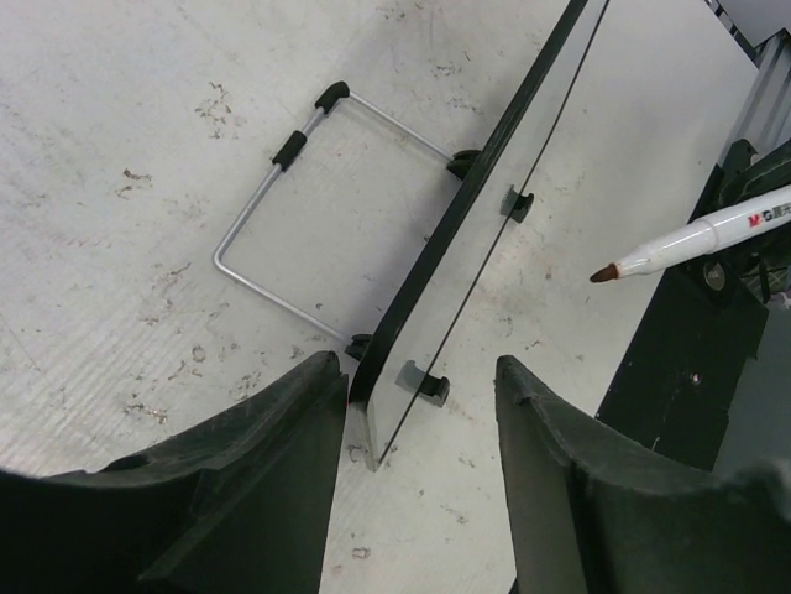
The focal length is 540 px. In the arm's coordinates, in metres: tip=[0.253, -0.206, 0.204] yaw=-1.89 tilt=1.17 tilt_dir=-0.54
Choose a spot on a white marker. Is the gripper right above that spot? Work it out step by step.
White marker: at (740, 222)
Going straight down, the gripper lands at: (279, 399)
Error right in the picture ≈ 0.067 m
Error up in the picture ≈ 0.036 m
Picture right, in the arm's axes = (cos(yaw), sin(yaw)) = (cos(-1.89), sin(-1.89)) = (-0.314, -0.949)
Picture up, in the arm's axes = (-sin(yaw), cos(yaw)) = (0.949, -0.314)
Move = error right × picture right + error up × picture up = 0.067 × (-0.314, -0.949) + 0.036 × (0.949, -0.314) = (0.013, -0.075) m
Goal = tip + move = (0.253, -0.206) + (0.013, -0.075) = (0.266, -0.281) m
Distance to move = √(0.013² + (-0.075)²) = 0.076 m
Lined up (within 0.02 m)? 0.076 ≥ 0.02, so no
